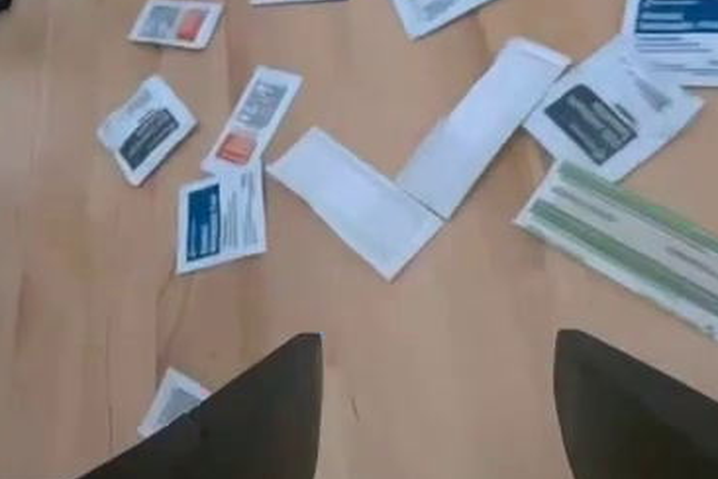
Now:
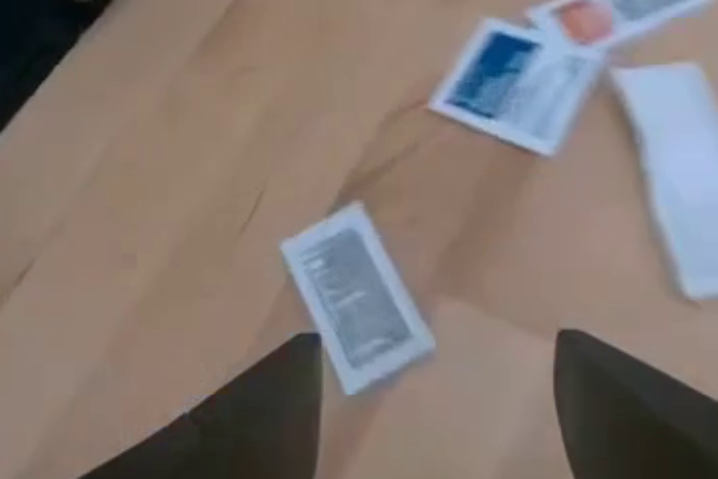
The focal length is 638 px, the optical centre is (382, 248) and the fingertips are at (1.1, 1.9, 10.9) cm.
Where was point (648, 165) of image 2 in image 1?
[318, 212]
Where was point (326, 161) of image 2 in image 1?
[137, 355]
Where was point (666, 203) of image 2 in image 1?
[342, 228]
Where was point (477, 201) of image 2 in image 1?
[240, 311]
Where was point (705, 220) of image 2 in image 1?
[373, 222]
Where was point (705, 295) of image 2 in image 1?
[397, 271]
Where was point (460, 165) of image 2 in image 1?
[218, 296]
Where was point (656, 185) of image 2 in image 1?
[329, 221]
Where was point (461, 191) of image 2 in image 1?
[228, 312]
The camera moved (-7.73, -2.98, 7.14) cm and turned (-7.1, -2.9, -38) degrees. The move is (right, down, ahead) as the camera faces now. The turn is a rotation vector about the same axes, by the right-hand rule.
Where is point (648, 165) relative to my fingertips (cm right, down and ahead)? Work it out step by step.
Same point in image 1: (318, 212)
Lens distortion: small
With the camera's turn undone = (318, 212) rotated by (7.1, 2.9, 38) degrees = (409, 116)
Disparity in x = 409 - 648 = -239 px
Pixels from centre = 409 - 382 = 27 px
Depth = (focal length * move right - pixels from centre * move ahead) / disparity = (638 * (-7.73) - 27 * 7.14) / (-239) = (-4931.74 - 192.78) / (-239) = -5124.52 / (-239) = 21.4 cm
Right of the camera = (x - centre x) * depth / focal length = (648 - 382) * 21.4 / 638 = 8.9 cm
Down from the camera = (y - centre y) * depth / focal length = (165 - 248) * 21.4 / 638 = -2.8 cm
From the fingertips = (right, down, depth) - fingertips = (8.9, -2.8, 21.4) - (1.1, 1.9, 10.9) = (7.8, -4.7, 10.5) cm
Between the fingers? no
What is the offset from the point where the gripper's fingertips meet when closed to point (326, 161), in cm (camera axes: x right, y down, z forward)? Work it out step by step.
Same point in image 1: (137, 355)
Lens distortion: small
With the camera's turn undone = (137, 355) rotated by (7.1, 2.9, 38) degrees = (182, 120)
Disparity in x = 182 - 326 = -144 px
Pixels from centre = 182 - 382 = -200 px
Depth = (focal length * move right - pixels from centre * move ahead) / disparity = (638 * (-7.73) - (-200) * 7.14) / (-144) = (-4931.74 - (-1428)) / (-144) = -3503.74 / (-144) = 24.3 cm
Right of the camera = (x - centre x) * depth / focal length = (326 - 382) * 24.3 / 638 = -2.1 cm
Down from the camera = (y - centre y) * depth / focal length = (161 - 248) * 24.3 / 638 = -3.3 cm
From the fingertips = (right, down, depth) - fingertips = (-2.1, -3.3, 24.3) - (1.1, 1.9, 10.9) = (-3.2, -5.2, 13.4) cm
Between the fingers? no
